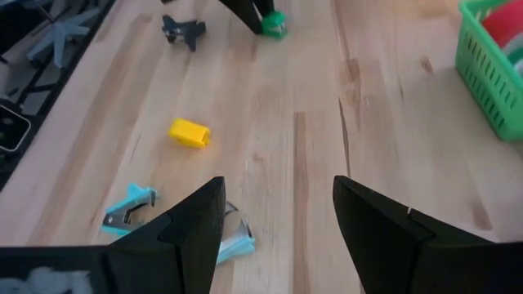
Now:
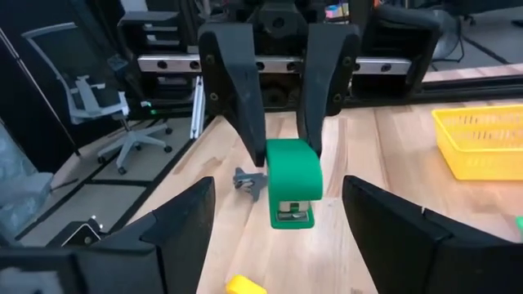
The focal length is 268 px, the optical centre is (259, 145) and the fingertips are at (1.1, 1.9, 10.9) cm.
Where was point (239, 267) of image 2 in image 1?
[181, 114]
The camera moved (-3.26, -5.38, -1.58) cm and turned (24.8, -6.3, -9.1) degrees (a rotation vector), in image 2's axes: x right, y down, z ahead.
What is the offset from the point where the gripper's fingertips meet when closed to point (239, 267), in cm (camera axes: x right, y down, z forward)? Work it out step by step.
In image 1: (181, 114)
Lens distortion: small
With the camera's turn undone = (181, 114) rotated by (-24.8, 6.3, 9.1) degrees = (207, 222)
Parallax in y = 222 - 267 = -45 px
Pixels from centre = 222 - 145 = 77 px
Depth = (focal length × move down - pixels from centre × move ahead) / parallax = (268 × (-5.38) - 77 × (-1.58)) / (-45) = (-1441.84 - (-121.66)) / (-45) = -1320.18 / (-45) = 29.3 cm
Right of the camera ≈ -2.3 cm
Down from the camera ≈ 13.5 cm
Offset = (right, down, depth) - fingertips = (-2.3, 13.5, 29.3) - (1.1, 1.9, 10.9) = (-3.4, 11.6, 18.4) cm
Between the fingers? no
